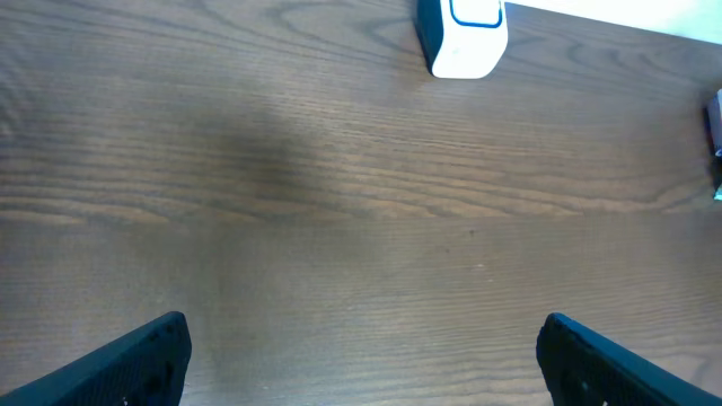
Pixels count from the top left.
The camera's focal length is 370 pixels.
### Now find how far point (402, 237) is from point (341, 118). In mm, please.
Roughly 141mm.

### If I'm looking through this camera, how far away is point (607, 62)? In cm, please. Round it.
I'd estimate 58cm.

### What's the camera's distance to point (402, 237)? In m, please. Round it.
Around 0.36m.

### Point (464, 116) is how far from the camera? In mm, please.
Around 444mm.

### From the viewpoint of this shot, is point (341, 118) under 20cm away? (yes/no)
No

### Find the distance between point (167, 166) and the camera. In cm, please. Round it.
Roughly 32cm from the viewpoint.

